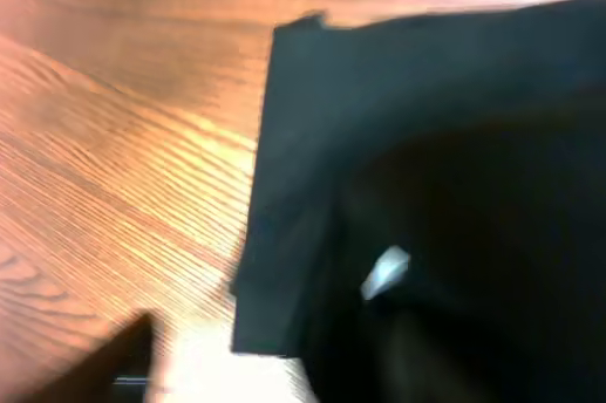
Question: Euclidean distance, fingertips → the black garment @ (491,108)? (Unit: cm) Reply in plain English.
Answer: It's 14.7cm.

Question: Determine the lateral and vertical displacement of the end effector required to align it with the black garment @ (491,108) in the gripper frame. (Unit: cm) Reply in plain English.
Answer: It's 10.0cm to the right and 3.4cm up.

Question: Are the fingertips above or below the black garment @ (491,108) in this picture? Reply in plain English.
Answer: The fingertips appear below the black garment @ (491,108) in the picture.

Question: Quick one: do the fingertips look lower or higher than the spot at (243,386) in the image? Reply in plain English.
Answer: The fingertips are higher in the image.

